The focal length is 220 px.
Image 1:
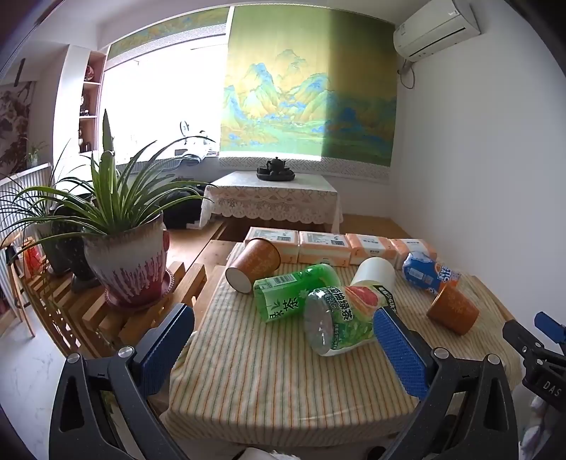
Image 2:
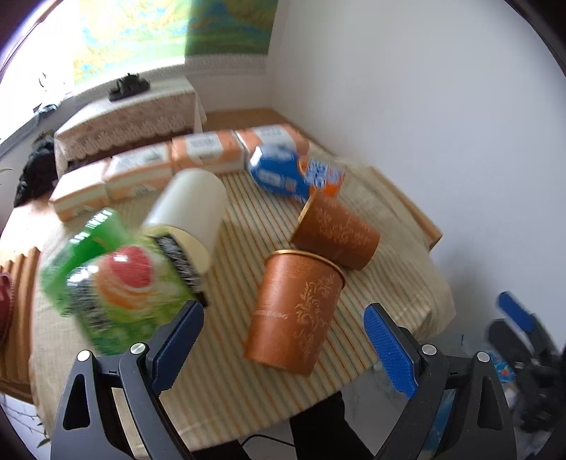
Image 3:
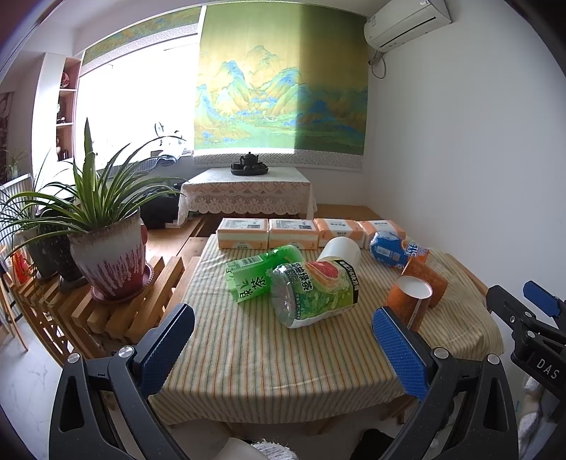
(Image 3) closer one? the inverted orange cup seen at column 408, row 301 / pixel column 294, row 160 the inverted orange cup seen at column 408, row 301
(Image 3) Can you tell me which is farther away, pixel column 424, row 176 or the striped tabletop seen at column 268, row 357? pixel column 424, row 176
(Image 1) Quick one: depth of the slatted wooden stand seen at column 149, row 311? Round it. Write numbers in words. thirty-one centimetres
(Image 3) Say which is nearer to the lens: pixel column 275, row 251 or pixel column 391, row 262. pixel column 275, row 251
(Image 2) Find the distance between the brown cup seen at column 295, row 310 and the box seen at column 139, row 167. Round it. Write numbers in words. twenty-nine centimetres
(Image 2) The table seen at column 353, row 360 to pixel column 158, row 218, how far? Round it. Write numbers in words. twenty-two centimetres
